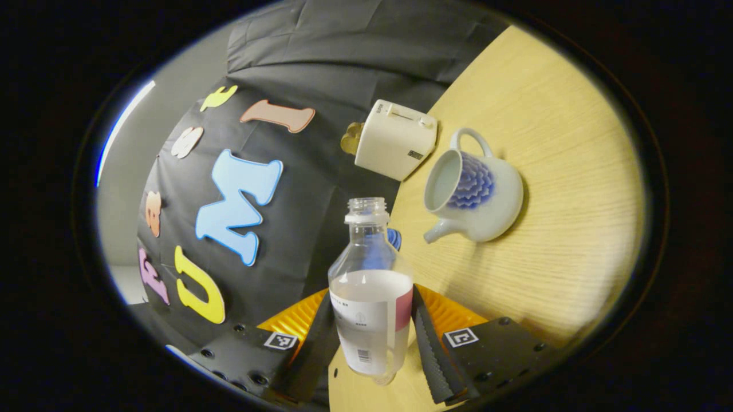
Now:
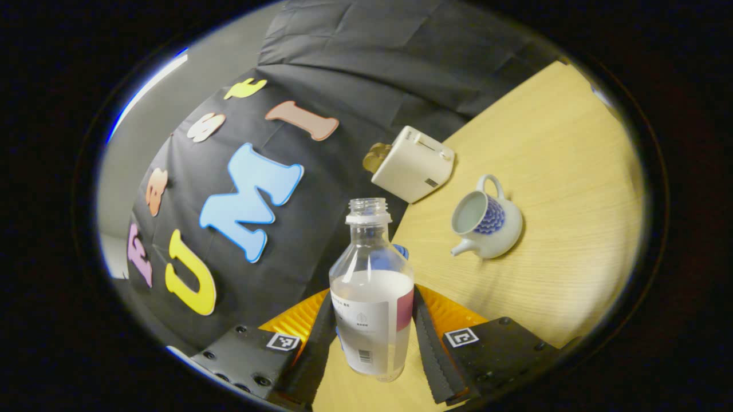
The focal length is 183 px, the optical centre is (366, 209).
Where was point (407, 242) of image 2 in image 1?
[401, 225]
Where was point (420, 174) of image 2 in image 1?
[401, 148]
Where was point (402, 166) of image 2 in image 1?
[380, 142]
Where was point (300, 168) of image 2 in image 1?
[279, 164]
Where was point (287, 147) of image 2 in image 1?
[265, 146]
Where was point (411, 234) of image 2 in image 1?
[405, 215]
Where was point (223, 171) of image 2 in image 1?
[208, 182]
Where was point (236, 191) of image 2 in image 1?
[222, 198]
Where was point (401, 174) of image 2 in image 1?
[382, 150]
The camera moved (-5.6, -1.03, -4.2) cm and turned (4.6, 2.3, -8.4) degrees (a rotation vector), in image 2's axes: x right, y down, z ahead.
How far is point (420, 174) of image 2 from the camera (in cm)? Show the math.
Same point in image 1: (401, 148)
Lens distortion: too large to triangulate
Depth ≈ 44.7 cm
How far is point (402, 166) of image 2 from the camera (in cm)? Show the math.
Same point in image 1: (380, 142)
Lens distortion: too large to triangulate
Depth ≈ 45.0 cm
